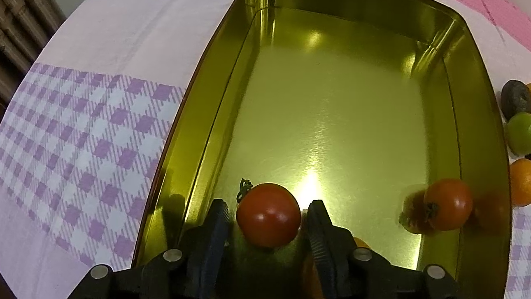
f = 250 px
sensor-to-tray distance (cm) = 17
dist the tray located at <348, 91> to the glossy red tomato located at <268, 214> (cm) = 10
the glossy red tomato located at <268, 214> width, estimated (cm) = 3
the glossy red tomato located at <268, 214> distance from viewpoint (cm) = 11
